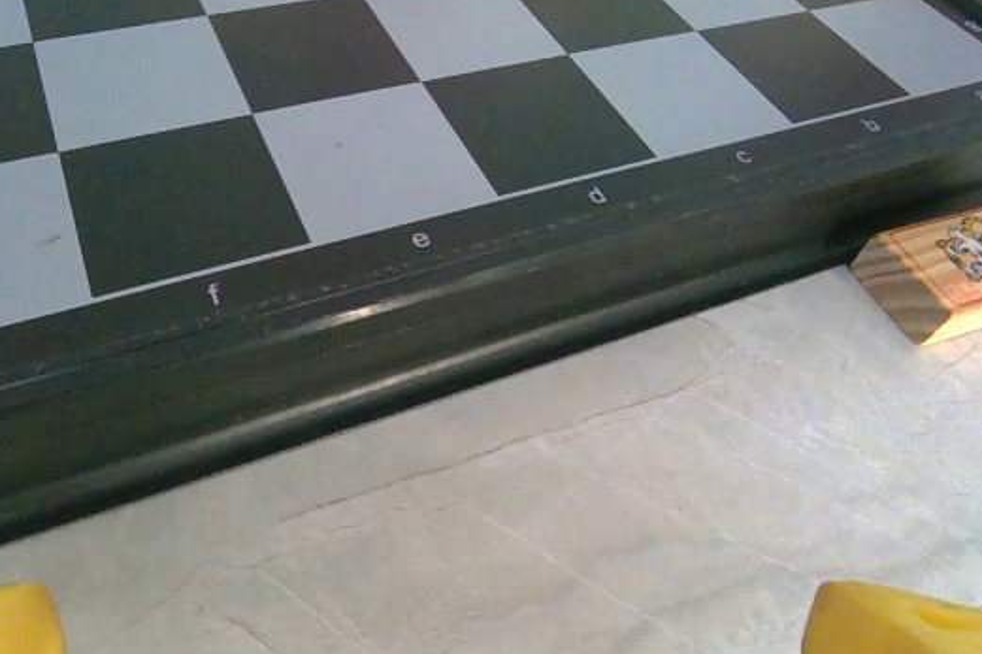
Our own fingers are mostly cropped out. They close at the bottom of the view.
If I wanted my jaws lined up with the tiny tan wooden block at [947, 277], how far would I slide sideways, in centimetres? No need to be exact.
13 cm to the right or so.
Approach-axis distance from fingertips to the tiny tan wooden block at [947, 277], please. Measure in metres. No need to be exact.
0.11 m from the fingertips.
